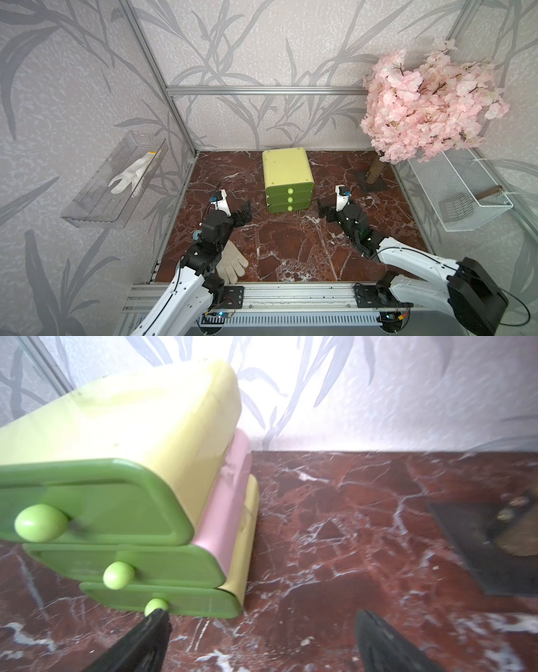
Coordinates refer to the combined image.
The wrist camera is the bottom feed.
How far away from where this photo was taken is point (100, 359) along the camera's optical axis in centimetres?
50.5

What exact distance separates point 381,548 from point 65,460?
1.161ft

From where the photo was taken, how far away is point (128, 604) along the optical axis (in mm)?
249

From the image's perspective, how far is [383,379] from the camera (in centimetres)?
41.5

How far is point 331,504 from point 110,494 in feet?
1.086

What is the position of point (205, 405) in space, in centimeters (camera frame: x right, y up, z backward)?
(-5.7, 8.2, -17.3)

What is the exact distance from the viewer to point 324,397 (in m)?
0.458

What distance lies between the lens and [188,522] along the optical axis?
0.143 meters

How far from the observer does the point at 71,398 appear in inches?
8.39

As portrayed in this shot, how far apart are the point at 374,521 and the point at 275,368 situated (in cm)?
36.8

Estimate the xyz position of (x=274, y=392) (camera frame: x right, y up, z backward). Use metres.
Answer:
(0.012, 0.251, -0.474)

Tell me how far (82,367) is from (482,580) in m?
0.938

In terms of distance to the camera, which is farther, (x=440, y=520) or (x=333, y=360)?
(x=333, y=360)

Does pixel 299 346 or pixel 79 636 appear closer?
pixel 79 636

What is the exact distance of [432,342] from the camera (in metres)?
0.367

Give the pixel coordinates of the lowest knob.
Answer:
[156,606]

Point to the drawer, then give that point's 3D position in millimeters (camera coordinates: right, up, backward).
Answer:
(124, 420), at (-117, 63, -155)

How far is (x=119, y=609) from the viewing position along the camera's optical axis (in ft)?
0.879

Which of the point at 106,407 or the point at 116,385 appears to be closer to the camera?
the point at 106,407
